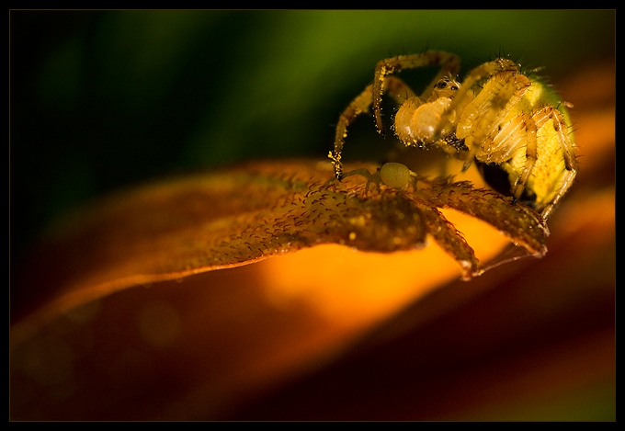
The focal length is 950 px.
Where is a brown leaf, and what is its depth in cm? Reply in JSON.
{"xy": [252, 226], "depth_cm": 3.3}
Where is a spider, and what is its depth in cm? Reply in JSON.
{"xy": [478, 123], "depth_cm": 3.5}
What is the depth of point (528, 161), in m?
0.036
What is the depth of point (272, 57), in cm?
4.3
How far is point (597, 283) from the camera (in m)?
0.041
